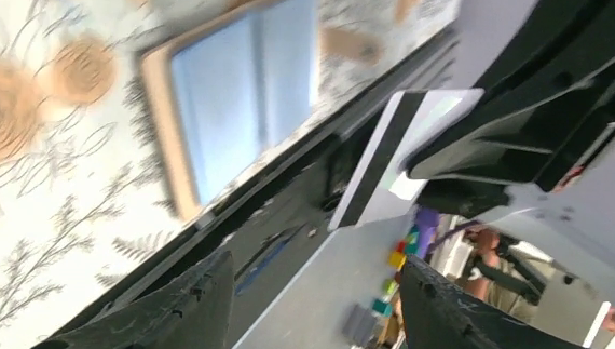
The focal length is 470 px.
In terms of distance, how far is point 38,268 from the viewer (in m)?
0.20

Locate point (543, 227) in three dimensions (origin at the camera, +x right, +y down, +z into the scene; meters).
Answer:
(0.227, 0.051, 0.437)

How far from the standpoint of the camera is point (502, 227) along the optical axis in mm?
460

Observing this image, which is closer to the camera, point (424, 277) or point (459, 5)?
point (424, 277)

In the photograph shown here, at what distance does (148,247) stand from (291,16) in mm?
167

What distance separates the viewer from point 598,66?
19.7 centimetres

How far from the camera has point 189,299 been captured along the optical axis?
0.327ft

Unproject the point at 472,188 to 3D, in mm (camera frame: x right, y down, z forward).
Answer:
(153, 13, 426)

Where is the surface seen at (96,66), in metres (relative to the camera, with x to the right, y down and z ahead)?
(-0.088, -0.045, 0.198)

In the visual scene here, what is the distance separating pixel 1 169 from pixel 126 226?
7.5 cm

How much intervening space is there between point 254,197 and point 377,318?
47.2 centimetres

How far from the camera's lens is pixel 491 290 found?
1.45 metres

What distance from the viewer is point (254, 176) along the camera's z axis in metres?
0.34

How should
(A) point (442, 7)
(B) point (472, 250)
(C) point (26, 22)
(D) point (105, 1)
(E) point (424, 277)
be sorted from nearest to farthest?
(E) point (424, 277), (C) point (26, 22), (D) point (105, 1), (A) point (442, 7), (B) point (472, 250)

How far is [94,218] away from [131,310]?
14.5 centimetres

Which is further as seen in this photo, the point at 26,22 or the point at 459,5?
the point at 459,5

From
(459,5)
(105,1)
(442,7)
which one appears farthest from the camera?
(459,5)

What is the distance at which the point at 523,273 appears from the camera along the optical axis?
1354 millimetres

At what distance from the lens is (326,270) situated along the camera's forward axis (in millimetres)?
549

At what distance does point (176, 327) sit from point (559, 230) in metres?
0.44

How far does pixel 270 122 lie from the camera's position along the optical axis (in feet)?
1.04

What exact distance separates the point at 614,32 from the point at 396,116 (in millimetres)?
99

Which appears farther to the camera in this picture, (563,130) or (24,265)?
(563,130)
